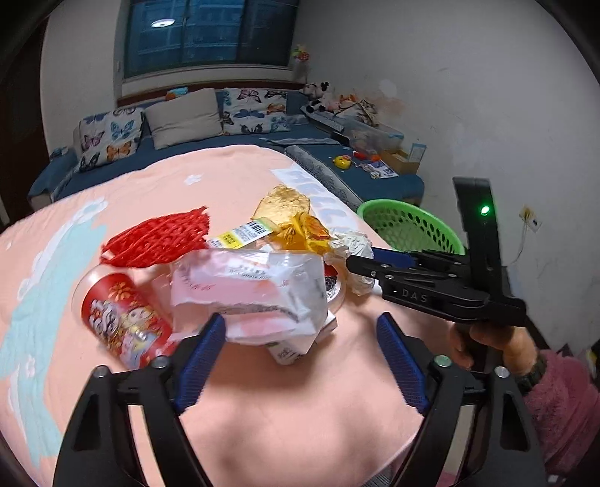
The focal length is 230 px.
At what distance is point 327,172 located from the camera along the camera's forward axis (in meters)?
1.314

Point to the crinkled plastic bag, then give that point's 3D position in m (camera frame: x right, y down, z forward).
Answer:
[255,289], at (-0.031, 0.025, 0.163)

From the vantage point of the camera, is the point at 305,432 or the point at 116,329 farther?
the point at 305,432

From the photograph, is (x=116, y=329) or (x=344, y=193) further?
(x=344, y=193)

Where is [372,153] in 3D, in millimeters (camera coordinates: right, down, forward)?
(543, -757, 1546)

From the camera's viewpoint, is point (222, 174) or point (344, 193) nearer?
point (222, 174)

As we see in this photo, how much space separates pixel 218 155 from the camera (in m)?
0.526

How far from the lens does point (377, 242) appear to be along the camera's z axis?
0.380 m

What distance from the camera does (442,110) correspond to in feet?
3.790

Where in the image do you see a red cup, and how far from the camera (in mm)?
(124, 318), 150 mm

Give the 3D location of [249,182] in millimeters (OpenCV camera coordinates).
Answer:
(-103, -149, 457)

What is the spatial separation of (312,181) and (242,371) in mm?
424

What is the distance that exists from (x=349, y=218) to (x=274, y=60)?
300.0 cm

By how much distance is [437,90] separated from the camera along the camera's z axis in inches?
43.58

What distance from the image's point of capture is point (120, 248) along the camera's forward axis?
148 mm

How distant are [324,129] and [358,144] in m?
0.495

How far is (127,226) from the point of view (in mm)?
320

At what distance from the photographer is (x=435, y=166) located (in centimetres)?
138.9

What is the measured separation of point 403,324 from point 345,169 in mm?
1249
